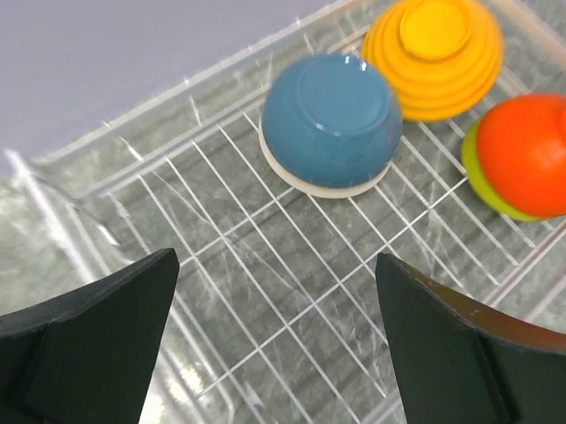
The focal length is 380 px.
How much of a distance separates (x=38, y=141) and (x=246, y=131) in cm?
19.0

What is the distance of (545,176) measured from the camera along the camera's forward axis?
28.8 cm

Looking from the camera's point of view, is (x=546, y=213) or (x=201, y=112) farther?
(x=201, y=112)

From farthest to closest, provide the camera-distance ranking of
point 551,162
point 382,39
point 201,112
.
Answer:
point 201,112 > point 382,39 > point 551,162

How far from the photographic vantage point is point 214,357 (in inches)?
12.16

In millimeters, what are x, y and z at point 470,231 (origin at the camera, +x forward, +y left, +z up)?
(368, -186, -19)

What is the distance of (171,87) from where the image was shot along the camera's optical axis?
15.37 inches

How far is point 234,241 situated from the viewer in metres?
0.342

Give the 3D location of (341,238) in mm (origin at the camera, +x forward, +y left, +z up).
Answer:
(353, -55, -24)

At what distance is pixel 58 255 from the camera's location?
32.4cm

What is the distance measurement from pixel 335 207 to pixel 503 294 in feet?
0.586

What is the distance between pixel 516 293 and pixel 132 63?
416mm

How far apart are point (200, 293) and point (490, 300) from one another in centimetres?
26.5

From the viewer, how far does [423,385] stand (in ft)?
0.318

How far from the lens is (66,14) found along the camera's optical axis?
10.81 inches

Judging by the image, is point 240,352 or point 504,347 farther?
point 240,352

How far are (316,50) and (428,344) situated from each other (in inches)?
15.50

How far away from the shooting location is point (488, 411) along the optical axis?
6.6 cm

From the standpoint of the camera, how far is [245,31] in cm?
40.2

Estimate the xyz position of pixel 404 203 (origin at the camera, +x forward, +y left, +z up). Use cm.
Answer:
(37.1, -12.0, 0.9)

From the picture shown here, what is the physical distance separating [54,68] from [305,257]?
0.258 m

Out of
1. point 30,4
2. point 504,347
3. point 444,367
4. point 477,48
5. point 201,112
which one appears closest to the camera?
point 504,347

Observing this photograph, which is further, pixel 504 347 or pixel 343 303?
pixel 343 303
